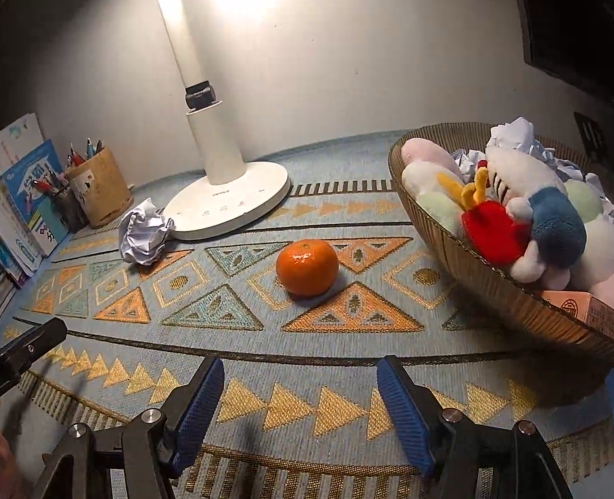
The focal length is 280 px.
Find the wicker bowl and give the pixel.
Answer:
(515, 303)

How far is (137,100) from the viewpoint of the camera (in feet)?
1.097

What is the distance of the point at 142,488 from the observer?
0.117 feet

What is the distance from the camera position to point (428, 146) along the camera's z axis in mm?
175

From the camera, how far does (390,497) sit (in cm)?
8.1

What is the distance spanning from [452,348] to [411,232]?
112 millimetres

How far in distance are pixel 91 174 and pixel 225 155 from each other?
0.811 feet

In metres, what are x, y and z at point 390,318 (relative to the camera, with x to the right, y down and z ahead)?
(0.052, 0.042, 0.161)

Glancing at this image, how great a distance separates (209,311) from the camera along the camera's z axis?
7.53 inches

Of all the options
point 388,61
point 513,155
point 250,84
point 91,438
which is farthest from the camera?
point 250,84

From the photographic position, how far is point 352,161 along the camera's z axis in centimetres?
35.0

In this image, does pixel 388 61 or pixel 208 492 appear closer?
pixel 208 492

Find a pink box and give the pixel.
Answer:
(586, 314)

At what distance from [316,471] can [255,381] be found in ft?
0.205

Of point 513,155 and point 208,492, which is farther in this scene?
point 513,155

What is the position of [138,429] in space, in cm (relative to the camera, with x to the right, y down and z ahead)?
(-4.9, 5.0, 5.5)

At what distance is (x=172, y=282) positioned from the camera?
0.226 m

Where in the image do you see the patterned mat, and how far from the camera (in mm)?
(251,401), 133 mm

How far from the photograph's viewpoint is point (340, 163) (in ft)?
1.157

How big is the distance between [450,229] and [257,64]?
1.062ft
